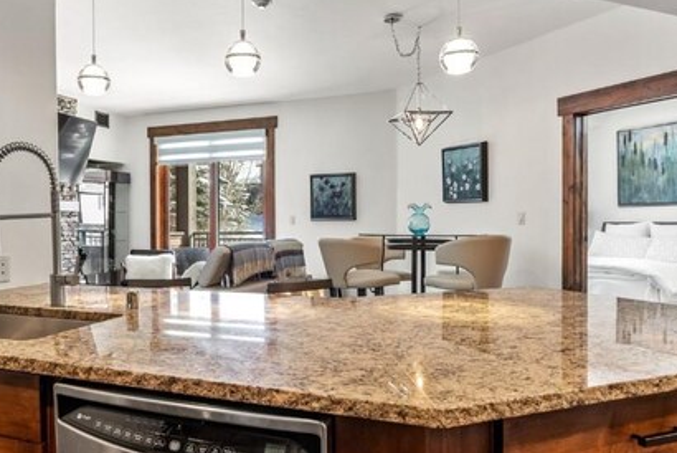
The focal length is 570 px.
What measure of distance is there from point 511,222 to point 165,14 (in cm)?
347

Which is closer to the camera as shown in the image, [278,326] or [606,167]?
[278,326]

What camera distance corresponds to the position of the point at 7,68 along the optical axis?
214 centimetres

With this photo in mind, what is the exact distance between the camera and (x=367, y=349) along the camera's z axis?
4.12 feet

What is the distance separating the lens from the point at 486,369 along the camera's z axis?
112 cm

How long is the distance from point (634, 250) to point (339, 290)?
11.7 ft

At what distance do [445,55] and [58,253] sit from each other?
2029mm

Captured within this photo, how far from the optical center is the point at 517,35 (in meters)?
4.90

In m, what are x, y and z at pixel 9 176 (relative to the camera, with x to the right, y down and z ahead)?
(-1.35, -0.20, 2.16)

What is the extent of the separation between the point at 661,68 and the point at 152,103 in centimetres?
538

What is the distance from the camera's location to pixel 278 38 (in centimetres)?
460

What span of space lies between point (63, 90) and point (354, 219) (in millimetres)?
3682

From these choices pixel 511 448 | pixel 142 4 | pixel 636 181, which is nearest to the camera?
pixel 511 448

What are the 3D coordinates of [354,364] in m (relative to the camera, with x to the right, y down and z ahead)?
(0.03, 0.27, 1.13)

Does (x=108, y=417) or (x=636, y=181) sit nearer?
(x=108, y=417)

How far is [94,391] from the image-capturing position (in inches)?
42.7

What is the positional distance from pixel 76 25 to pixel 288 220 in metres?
3.73

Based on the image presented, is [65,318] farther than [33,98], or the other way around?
[33,98]

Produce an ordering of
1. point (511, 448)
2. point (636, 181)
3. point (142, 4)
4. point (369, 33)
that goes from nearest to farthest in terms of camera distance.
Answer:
1. point (511, 448)
2. point (142, 4)
3. point (369, 33)
4. point (636, 181)

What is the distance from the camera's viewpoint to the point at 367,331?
1.45 metres

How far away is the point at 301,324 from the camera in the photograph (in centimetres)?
153

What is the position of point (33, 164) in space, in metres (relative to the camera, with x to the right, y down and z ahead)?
(-1.31, -0.27, 2.29)

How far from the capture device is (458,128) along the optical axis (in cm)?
598
